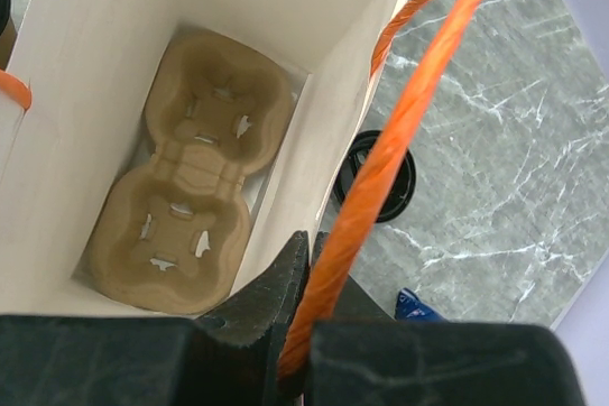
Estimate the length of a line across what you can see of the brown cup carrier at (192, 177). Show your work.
True size ≈ 19.1 cm
Opposite edges: (144, 308), (242, 45)
Size in the image = √((242 - 144)² + (308 - 45)²) = 281 px
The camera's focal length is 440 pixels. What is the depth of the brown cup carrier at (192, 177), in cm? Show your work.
Distance from the camera = focal length · true size / size in the image = 440 · 19.1 / 281 = 29.9 cm
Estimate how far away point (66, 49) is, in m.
0.183
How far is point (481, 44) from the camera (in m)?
0.520
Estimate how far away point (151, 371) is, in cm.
3.2
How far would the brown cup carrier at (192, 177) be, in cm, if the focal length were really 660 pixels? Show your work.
Distance from the camera = focal length · true size / size in the image = 660 · 19.1 / 281 = 44.9 cm
